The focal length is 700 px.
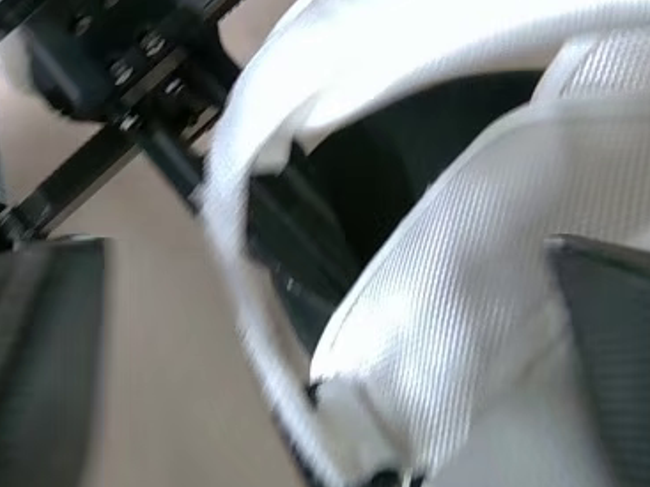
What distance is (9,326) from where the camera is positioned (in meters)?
0.064

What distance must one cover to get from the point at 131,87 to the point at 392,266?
0.076m

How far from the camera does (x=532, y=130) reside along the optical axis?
130 millimetres

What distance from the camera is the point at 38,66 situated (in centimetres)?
15.9

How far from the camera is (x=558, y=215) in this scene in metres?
0.127

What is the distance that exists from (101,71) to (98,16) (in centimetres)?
1.3

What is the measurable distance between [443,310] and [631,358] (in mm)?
42

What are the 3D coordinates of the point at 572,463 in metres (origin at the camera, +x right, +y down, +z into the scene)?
(0.035, 0.031, 0.104)

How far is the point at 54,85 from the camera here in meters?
0.161

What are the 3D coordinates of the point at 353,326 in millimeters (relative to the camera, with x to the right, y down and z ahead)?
(5, 14, 122)

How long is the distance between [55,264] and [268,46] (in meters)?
0.069

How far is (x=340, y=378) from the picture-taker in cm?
11.9

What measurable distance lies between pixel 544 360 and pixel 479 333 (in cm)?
1.2

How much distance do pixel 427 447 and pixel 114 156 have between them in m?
0.116

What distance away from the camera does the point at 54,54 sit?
15.3 cm

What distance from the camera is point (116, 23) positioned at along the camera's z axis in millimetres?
155

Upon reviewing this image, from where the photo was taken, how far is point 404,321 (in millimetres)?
128

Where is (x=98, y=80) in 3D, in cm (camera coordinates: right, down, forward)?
(-5.3, -3.8, 15.5)
